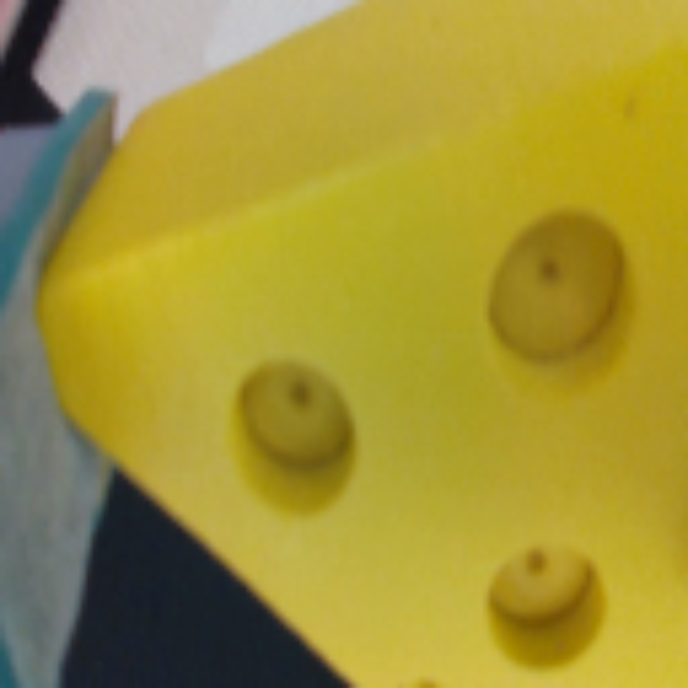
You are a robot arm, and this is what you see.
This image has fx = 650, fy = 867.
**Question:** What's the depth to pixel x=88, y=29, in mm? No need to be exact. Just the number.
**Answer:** 211

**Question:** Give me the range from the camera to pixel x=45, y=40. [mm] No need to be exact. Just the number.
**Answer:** 210

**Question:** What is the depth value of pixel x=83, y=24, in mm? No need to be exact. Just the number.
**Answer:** 210

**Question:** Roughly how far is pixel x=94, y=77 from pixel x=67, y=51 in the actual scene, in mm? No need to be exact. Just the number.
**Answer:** 10

